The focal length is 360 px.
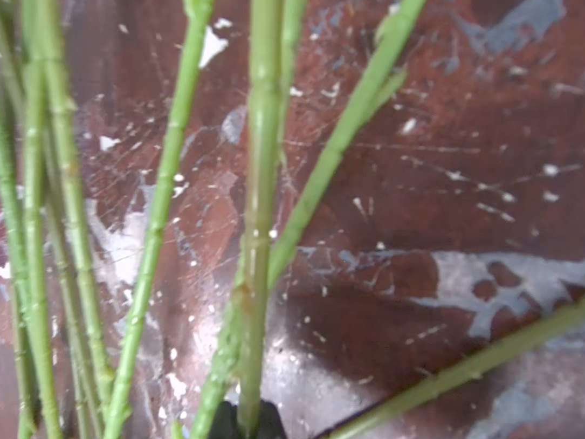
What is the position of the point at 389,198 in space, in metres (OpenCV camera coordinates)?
(0.024, -0.005, 0.097)

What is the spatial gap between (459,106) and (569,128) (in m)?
0.02

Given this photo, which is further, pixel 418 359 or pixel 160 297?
pixel 160 297

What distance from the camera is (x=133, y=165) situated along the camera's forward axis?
120mm

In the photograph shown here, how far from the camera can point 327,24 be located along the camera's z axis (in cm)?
9.4

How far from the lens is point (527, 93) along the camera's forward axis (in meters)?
0.09

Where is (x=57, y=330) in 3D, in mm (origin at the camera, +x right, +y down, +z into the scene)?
(-103, 45, 147)

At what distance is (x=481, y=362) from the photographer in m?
0.10

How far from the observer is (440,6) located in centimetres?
8.6

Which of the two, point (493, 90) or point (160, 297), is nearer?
point (493, 90)

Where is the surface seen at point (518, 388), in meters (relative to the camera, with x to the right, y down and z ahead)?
(0.053, 0.038, 0.097)

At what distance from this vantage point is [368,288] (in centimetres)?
10.3

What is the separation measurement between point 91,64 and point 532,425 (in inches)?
6.34

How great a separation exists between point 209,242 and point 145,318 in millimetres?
42

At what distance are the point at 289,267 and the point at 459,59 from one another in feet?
0.21

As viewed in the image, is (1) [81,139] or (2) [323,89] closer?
(2) [323,89]

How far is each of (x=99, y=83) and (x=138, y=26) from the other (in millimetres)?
24

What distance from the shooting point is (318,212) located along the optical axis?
0.340ft

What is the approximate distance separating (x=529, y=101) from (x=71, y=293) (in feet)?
0.50

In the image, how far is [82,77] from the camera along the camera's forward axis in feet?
0.40

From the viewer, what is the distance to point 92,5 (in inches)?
4.48
